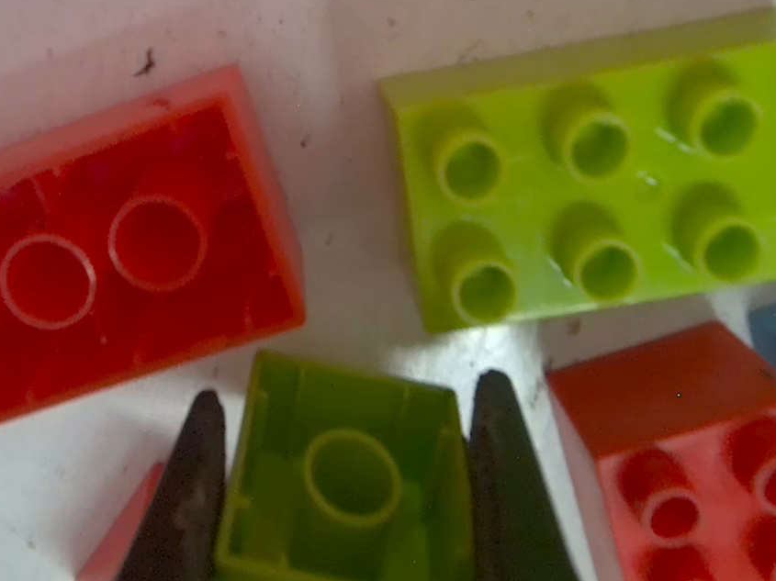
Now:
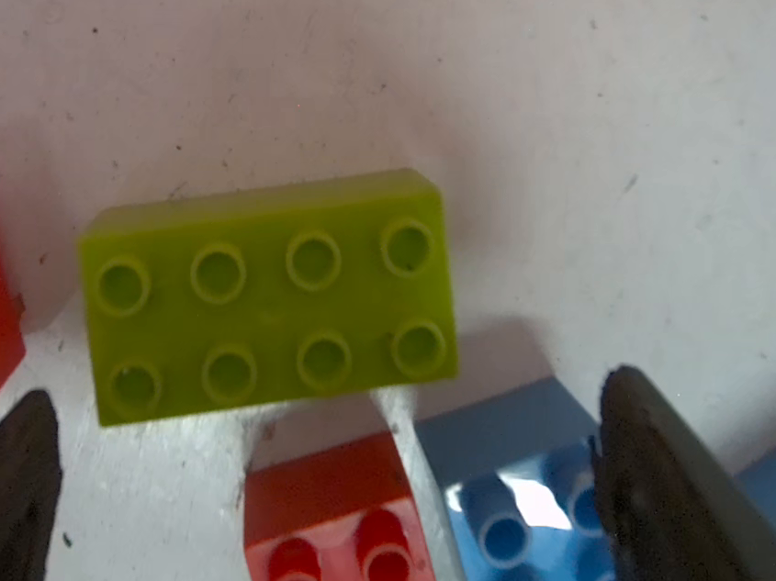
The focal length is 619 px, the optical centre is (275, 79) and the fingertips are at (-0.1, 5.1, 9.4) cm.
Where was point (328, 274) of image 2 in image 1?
[745, 143]
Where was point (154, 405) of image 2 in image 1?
[512, 310]
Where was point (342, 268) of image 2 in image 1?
[764, 133]
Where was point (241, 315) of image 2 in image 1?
[627, 197]
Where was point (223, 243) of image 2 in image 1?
[606, 109]
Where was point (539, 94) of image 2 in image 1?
out of view
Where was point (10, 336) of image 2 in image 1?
[293, 235]
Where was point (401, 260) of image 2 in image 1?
out of view
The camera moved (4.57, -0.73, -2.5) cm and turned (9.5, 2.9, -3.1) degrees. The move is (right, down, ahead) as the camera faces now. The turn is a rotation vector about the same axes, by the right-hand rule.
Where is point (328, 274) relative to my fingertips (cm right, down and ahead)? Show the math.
Match in image 1: (745, 143)
Lens distortion: small
Corrected for the turn = (745, 143) rotated by (-9.5, -2.9, 3.1) degrees = (705, 270)
Shift in x = 705 - 328 = 377 px
Pixels from centre = 705 - 275 = 430 px
Depth = (focal length * move right - pixels from centre * move ahead) / shift = (619 * 4.57 - 430 * (-2.5)) / 377 = (2828.83 - (-1075)) / 377 = 3903.83 / 377 = 10.4 cm
Right of the camera: about 0.9 cm
Down from the camera: about 3.1 cm
From the fingertips = (right, down, depth) - fingertips = (0.9, 3.1, 10.4) - (-0.1, 5.1, 9.4) = (1.0, -2.0, 1.0) cm
Would closing now pinch that exact spot? no
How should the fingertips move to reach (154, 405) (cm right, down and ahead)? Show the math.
Match in image 1: (512, 310)
Lens distortion: small
Corrected for the turn = (512, 310) rotated by (-9.5, -2.9, 3.1) degrees = (478, 443)
Shift in x = 478 - 154 = 324 px
Pixels from centre = 478 - 275 = 203 px
Depth = (focal length * move right - pixels from centre * move ahead) / shift = (619 * 4.57 - 203 * (-2.5)) / 324 = (2828.83 - (-507.5)) / 324 = 3336.33 / 324 = 10.3 cm
Right of the camera: about -2.0 cm
Down from the camera: about 5.1 cm
From the fingertips = (right, down, depth) - fingertips = (-2.0, 5.1, 10.3) - (-0.1, 5.1, 9.4) = (-1.9, 0.0, 0.9) cm
Would closing now pinch that exact spot? maybe
